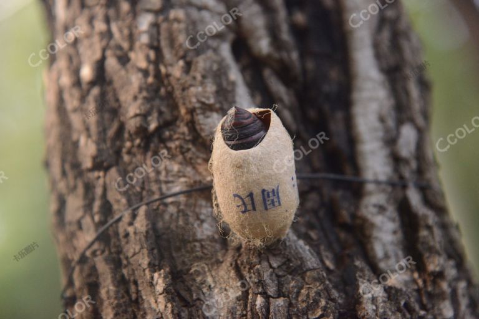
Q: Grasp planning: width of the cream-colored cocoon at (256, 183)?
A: Approx. 2.0 centimeters.
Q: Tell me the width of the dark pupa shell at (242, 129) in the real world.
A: Approx. 1.0 centimeters.
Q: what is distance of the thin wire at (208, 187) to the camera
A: Approx. 15.5 centimeters.
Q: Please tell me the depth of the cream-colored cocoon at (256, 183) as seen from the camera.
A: Approx. 12.5 centimeters.
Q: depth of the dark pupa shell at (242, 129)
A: Approx. 12.6 centimeters.
